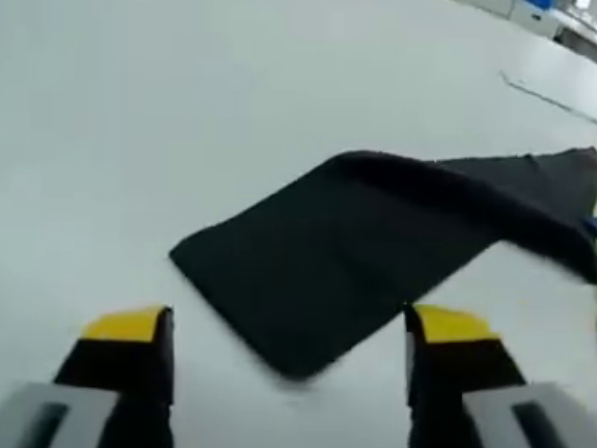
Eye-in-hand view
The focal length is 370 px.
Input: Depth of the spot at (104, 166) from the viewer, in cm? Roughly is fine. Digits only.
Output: 20
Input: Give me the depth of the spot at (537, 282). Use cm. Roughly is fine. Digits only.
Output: 20
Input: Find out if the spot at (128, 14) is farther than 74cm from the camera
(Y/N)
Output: N
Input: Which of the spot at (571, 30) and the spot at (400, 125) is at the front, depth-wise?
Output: spot at (400, 125)
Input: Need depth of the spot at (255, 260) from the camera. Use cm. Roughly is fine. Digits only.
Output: 18
